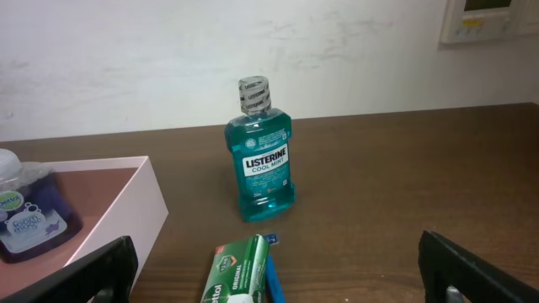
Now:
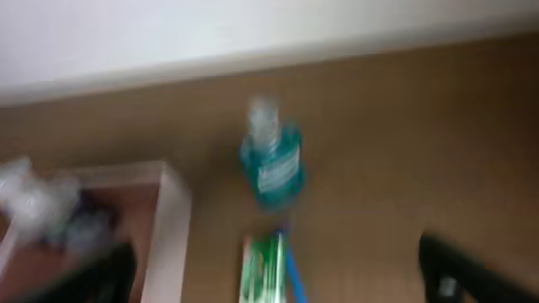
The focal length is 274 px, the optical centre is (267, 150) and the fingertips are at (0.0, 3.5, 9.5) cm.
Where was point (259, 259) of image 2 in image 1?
[232, 261]
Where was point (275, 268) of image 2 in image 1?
[251, 267]
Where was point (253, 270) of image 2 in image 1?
[222, 269]
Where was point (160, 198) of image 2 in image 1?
[134, 176]
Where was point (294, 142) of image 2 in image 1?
[283, 124]
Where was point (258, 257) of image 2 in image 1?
[230, 260]
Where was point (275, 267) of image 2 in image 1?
[251, 266]
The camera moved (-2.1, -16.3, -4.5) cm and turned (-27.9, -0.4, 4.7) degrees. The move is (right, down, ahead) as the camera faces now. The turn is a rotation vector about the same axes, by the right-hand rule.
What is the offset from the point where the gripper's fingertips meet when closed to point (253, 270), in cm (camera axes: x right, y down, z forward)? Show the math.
Match in image 1: (222, 269)
Lens distortion: small
Corrected for the turn = (222, 269) rotated by (27.9, 0.4, -4.7) degrees = (231, 132)
Disparity in y = 132 − 270 = -138 px
Pixels from centre = 132 − 150 = -18 px
Depth = (focal length × move down − pixels from centre × move ahead) / disparity = (274 × (-16.3) − (-18) × (-4.5)) / (-138) = (-4466.2 − 81) / (-138) = -4547.2 / (-138) = 33.0 cm
Right of the camera = (x − centre x) × depth / focal length = (253 − 267) × 33.0 / 274 = -1.7 cm
Down from the camera = (y − centre y) × depth / focal length = (270 − 150) × 33.0 / 274 = 14.5 cm
Offset = (right, down, depth) − fingertips = (-1.7, 14.5, 33.0) − (0.0, 3.5, 9.5) = (-1.7, 11.0, 23.5) cm
Between the fingers? no
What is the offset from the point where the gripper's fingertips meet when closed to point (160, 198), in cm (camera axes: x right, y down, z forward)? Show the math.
Match in image 1: (134, 176)
Lens distortion: small
Corrected for the turn = (134, 176) rotated by (27.9, 0.4, -4.7) degrees = (125, 49)
Disparity in y = 49 − 198 = -149 px
Pixels from centre = 49 − 150 = -101 px
Depth = (focal length × move down − pixels from centre × move ahead) / disparity = (274 × (-16.3) − (-101) × (-4.5)) / (-149) = (-4466.2 − 454.5) / (-149) = -4920.7 / (-149) = 33.0 cm
Right of the camera = (x − centre x) × depth / focal length = (160 − 267) × 33.0 / 274 = -12.9 cm
Down from the camera = (y − centre y) × depth / focal length = (198 − 150) × 33.0 / 274 = 5.8 cm
Offset = (right, down, depth) − fingertips = (-12.9, 5.8, 33.0) − (0.0, 3.5, 9.5) = (-12.9, 2.3, 23.5) cm
Between the fingers? no
